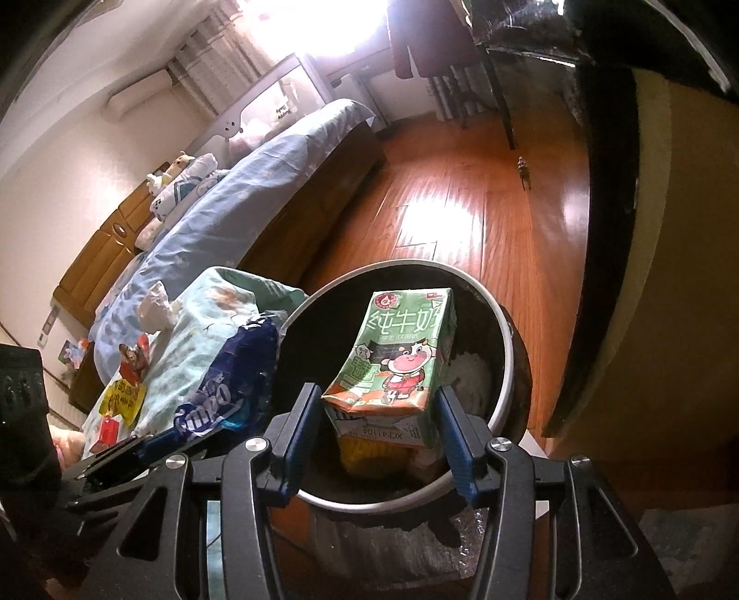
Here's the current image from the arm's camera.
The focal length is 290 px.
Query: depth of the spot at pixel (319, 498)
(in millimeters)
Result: 149 millimeters.
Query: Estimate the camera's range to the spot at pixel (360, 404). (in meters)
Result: Depth: 0.11 meters.
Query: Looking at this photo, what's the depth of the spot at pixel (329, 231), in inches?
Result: I'd estimate 49 inches.
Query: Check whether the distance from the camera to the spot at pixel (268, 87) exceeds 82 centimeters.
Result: yes
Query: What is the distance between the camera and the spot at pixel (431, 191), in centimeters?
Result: That's 117 centimeters.
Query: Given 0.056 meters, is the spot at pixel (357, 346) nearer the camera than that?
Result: no
